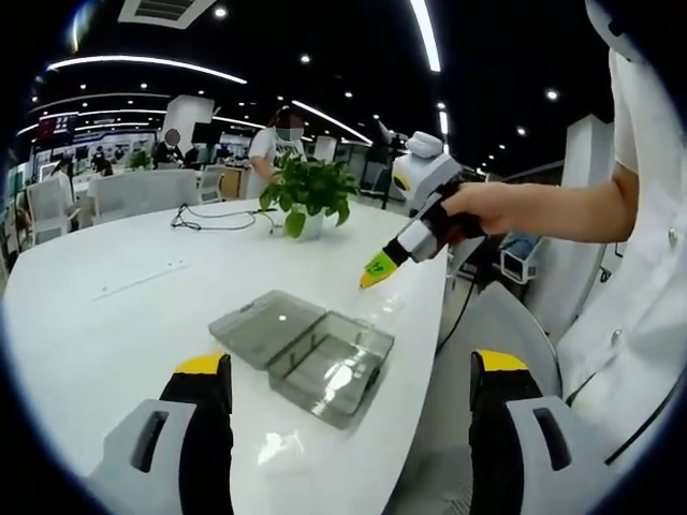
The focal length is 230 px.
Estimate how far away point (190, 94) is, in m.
3.287
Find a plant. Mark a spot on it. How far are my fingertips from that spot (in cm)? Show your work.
Where the fingertips would meet: at (354, 362), depth ≈ 11.6 cm
Plant: at (308, 187), depth ≈ 71.2 cm
Forward = object depth - fingertip depth = 71.2 - 11.6 = 59.6 cm
Right of the fingertips ≈ -13.4 cm
Down from the fingertips ≈ -28.6 cm
Distance = √(forward² + right² + down²) = √(59.6² + (-13.4)² + (-28.6)²) = 67.5 cm
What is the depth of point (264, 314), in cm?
34.7
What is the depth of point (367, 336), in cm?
34.3
